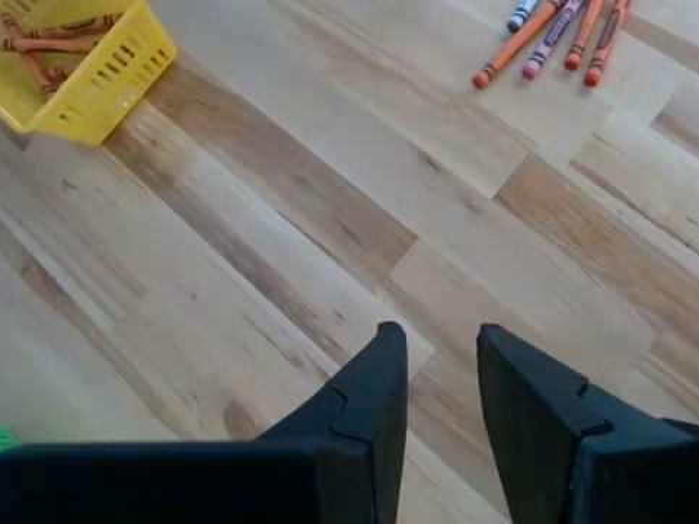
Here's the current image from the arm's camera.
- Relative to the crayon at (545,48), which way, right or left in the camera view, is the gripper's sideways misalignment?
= left
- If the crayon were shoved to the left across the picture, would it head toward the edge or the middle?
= the middle
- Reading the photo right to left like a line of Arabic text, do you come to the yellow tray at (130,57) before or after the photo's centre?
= after
